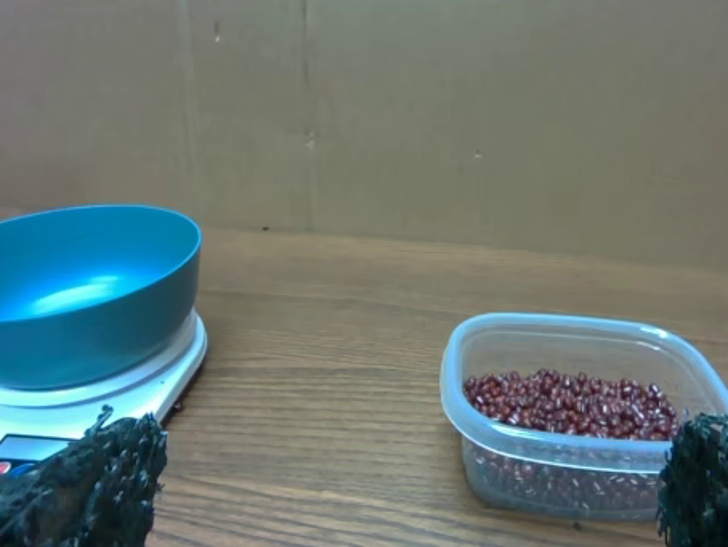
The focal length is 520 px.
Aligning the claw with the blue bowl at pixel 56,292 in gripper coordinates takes 0.278 m left and 0.117 m down.
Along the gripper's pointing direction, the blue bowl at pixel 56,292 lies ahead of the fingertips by 0.271 m.
